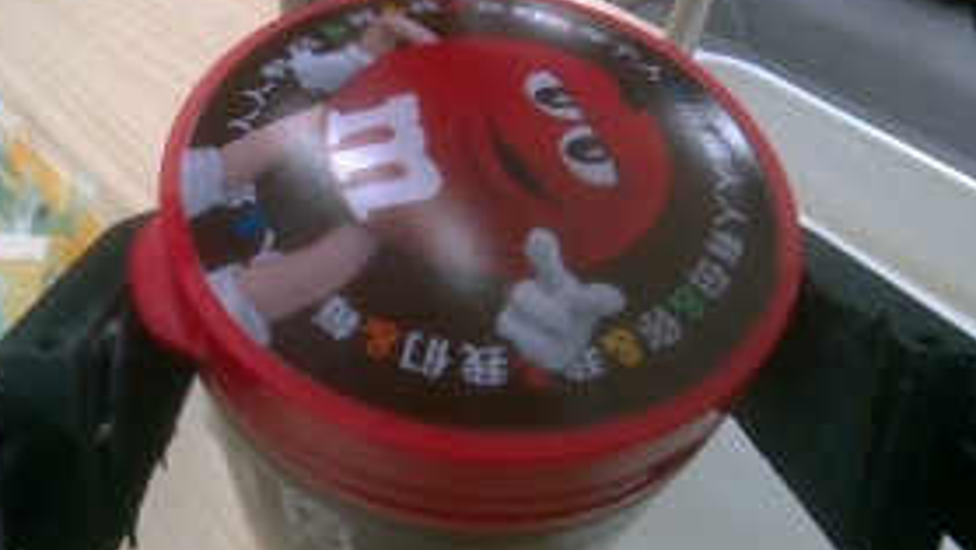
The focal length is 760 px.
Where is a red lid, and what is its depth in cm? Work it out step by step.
Pixel: (467, 260)
Endpoints: (170, 152), (768, 352)
Apparent size = √((768 - 170)² + (352 - 152)²) = 631 px
Actual size ≈ 6.1 cm
Distance = focal length · actual size / apparent size = 760 · 6.1 / 631 = 7.3 cm
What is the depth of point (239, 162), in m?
0.079
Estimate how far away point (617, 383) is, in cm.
6.5
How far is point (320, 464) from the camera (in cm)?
6.7
